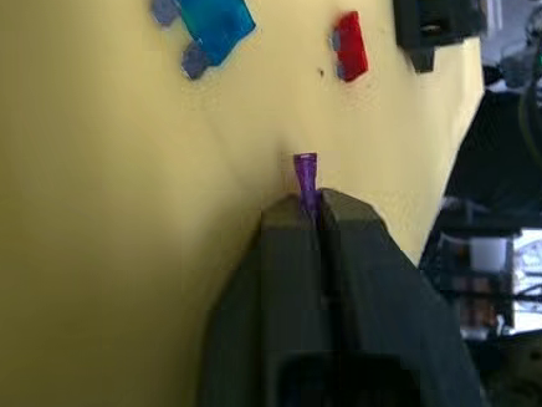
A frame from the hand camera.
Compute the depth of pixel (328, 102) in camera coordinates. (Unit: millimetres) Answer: 136 mm or so.
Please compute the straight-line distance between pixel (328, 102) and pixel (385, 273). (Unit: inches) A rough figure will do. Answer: I get 3 in.
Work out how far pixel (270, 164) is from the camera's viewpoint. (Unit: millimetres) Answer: It's 103 mm away.
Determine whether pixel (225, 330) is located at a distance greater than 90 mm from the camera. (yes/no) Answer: No.
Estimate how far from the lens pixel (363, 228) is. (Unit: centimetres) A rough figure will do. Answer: The depth is 8 cm.
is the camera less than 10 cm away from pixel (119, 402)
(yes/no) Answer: Yes.
